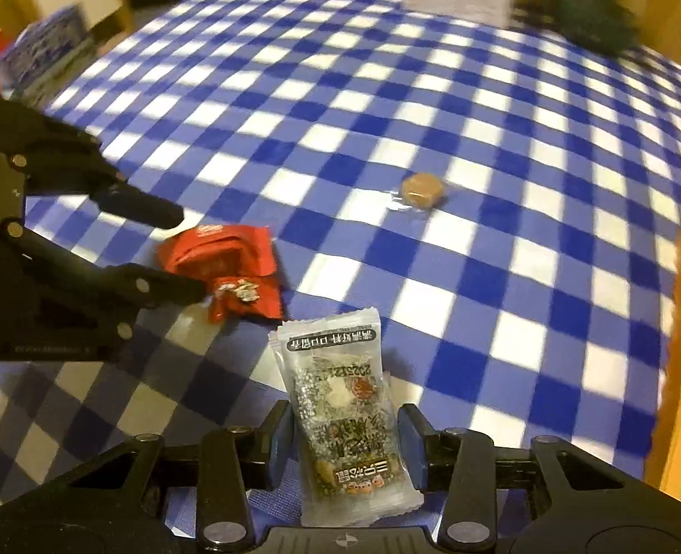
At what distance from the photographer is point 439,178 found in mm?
263

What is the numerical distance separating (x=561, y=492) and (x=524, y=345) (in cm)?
14.6

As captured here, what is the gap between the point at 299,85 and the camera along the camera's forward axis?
0.334 m

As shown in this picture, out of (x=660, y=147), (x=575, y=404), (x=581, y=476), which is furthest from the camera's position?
(x=660, y=147)

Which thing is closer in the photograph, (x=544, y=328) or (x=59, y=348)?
(x=59, y=348)

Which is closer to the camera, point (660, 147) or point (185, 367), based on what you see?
point (185, 367)

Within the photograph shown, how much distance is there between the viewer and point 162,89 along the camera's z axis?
345 mm

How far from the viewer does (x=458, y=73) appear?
1.136 ft

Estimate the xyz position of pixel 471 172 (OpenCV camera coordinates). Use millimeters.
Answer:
(88, -72, 268)

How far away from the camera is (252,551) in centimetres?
5.0

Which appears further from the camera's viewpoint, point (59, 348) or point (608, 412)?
point (608, 412)

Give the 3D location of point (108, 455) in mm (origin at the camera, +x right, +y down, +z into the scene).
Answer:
(-50, 37, 74)

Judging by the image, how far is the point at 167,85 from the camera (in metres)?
0.348

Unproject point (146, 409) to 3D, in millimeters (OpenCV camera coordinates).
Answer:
(-96, 64, 183)

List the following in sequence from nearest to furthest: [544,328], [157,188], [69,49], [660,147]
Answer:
[544,328] < [157,188] < [660,147] < [69,49]

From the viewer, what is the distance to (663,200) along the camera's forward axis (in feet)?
0.848

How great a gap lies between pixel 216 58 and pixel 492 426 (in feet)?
1.332

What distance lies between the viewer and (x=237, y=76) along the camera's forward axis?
34.8cm

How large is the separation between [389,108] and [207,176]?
0.492ft

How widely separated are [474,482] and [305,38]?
442mm

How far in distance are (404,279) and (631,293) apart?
0.146 m

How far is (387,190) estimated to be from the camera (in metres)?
0.258

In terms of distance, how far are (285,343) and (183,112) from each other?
267 millimetres
